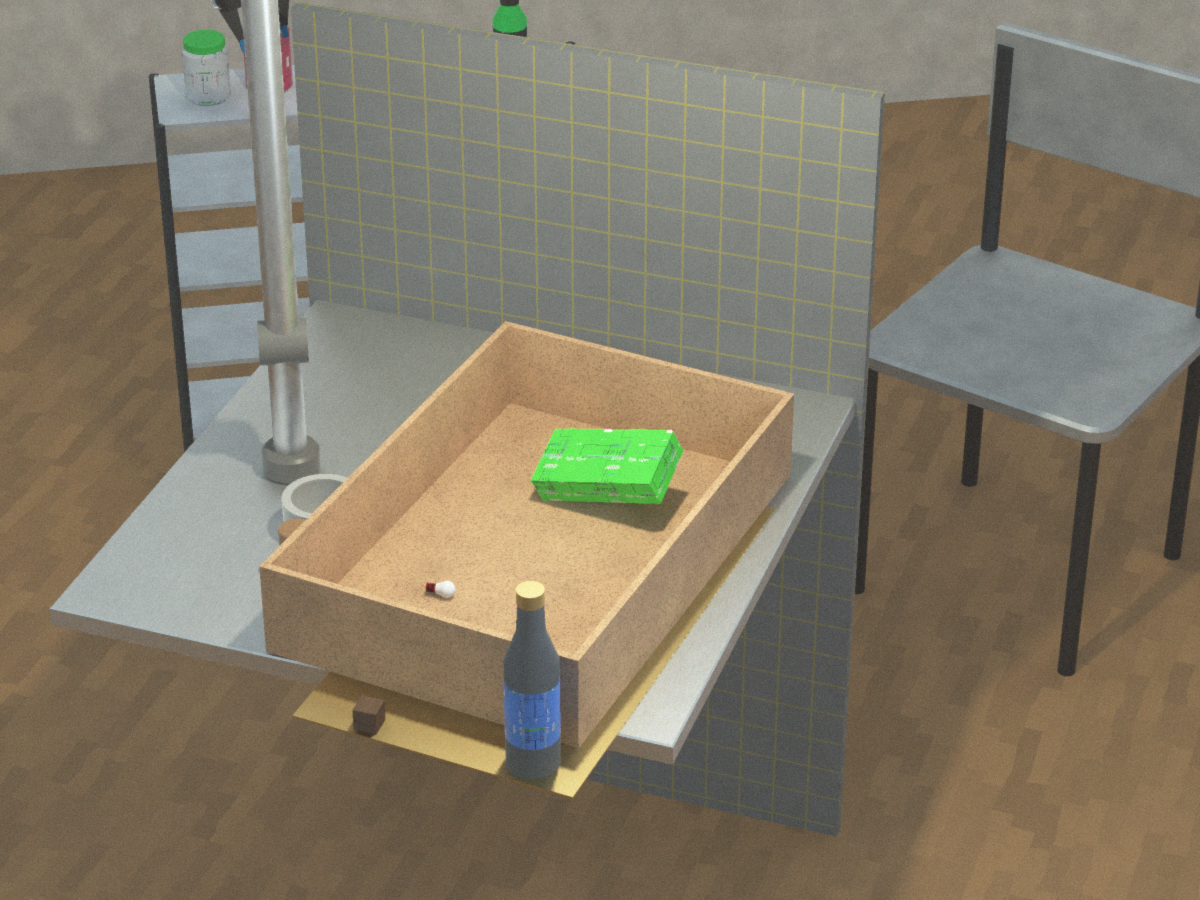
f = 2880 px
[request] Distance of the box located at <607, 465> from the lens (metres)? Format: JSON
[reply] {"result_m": 3.49}
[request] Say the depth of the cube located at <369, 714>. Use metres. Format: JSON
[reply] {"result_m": 3.16}
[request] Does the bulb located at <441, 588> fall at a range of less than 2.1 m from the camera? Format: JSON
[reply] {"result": false}
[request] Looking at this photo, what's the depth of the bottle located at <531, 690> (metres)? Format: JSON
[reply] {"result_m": 3.05}
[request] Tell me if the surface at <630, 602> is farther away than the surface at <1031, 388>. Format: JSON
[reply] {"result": false}
